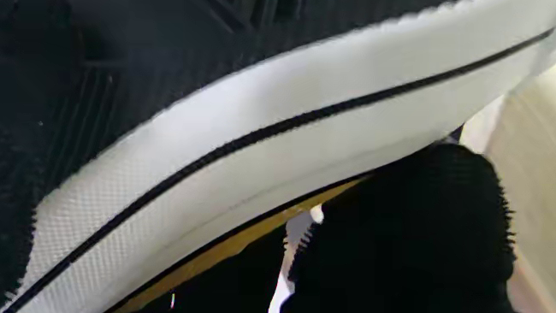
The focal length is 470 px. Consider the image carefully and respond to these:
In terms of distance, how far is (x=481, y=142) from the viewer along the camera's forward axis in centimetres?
45.7

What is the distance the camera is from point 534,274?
1.514ft

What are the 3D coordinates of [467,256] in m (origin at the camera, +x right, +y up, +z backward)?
(0.038, -0.021, -0.110)

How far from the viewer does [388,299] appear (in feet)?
0.381

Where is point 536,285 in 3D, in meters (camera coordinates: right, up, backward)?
(0.215, -0.109, -0.466)

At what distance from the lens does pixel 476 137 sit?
46.1 centimetres

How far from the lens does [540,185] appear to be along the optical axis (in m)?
0.394

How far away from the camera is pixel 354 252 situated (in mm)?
118

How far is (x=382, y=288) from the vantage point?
0.382ft

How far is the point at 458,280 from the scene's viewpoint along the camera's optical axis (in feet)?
0.361

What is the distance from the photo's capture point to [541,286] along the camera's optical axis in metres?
0.460
